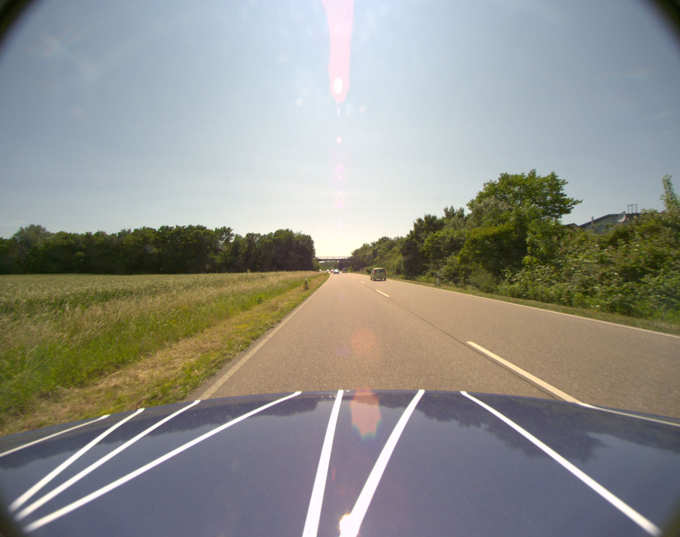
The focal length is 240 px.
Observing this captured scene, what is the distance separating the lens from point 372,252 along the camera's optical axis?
74.7m

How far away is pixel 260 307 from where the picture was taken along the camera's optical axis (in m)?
11.0

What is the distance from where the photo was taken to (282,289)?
16.3 meters

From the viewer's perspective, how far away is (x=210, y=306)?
28.9ft

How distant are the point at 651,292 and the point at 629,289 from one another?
1.45 feet

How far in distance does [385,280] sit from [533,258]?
1644 cm

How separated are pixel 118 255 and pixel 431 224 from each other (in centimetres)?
9641

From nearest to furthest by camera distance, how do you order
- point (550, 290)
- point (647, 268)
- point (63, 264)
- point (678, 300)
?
point (678, 300), point (647, 268), point (550, 290), point (63, 264)

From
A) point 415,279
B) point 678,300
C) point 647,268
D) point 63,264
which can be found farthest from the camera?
point 63,264

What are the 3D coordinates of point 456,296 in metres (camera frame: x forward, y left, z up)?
(12.79, -6.18, -1.35)

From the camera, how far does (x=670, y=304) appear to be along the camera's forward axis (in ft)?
23.4

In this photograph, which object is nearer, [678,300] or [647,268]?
[678,300]

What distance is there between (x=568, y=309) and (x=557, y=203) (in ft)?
91.6

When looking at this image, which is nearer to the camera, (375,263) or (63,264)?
(375,263)

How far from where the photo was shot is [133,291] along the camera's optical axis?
9.42 metres

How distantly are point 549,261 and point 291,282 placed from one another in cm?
1868

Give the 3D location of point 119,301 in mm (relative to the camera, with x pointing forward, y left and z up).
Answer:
(8642, 8030, -1088)

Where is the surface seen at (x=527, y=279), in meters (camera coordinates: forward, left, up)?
(12.29, -9.60, -0.43)

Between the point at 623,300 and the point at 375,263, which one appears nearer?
the point at 623,300

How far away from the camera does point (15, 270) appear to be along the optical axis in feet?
250

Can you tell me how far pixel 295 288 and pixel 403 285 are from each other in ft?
31.5

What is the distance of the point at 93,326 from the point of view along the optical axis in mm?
5325

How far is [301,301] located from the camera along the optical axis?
12033mm
